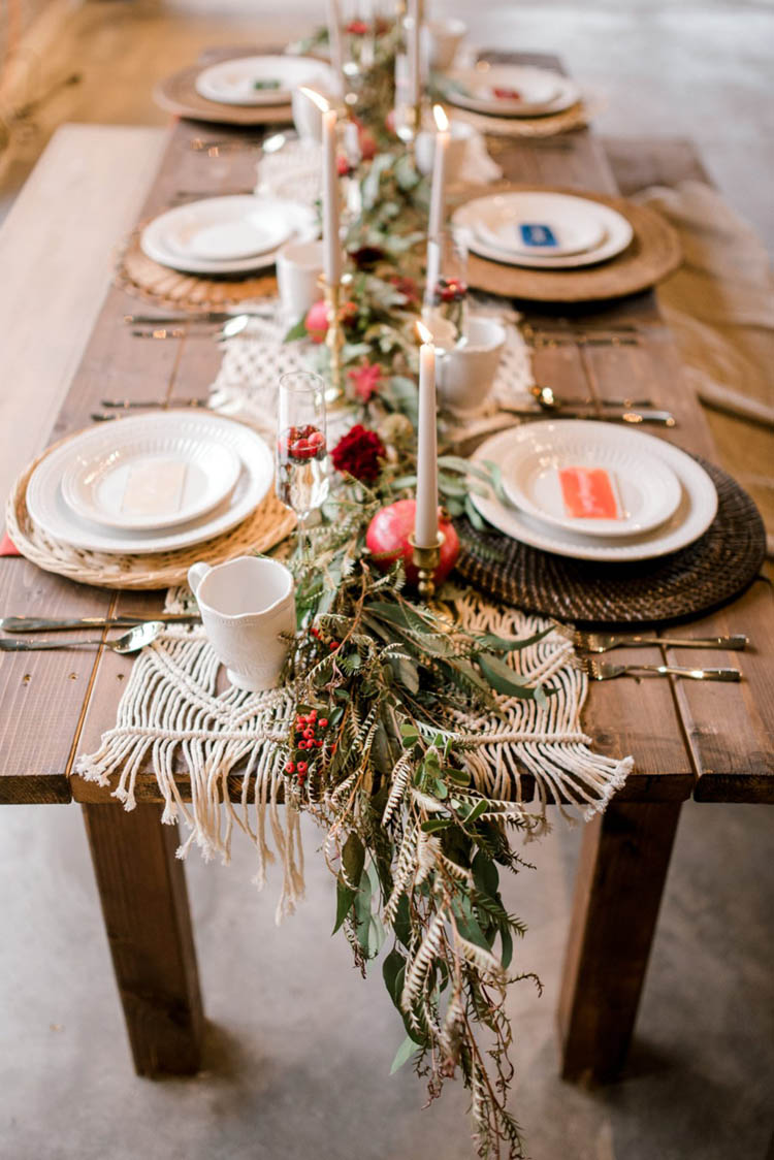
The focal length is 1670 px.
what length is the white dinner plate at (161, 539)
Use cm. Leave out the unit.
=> 27.3
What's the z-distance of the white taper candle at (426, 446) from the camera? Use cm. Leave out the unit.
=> 158.9
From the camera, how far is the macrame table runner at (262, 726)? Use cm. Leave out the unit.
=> 157.5
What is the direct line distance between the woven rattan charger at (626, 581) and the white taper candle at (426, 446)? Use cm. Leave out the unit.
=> 29.1
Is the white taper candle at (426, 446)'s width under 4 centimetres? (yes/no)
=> yes
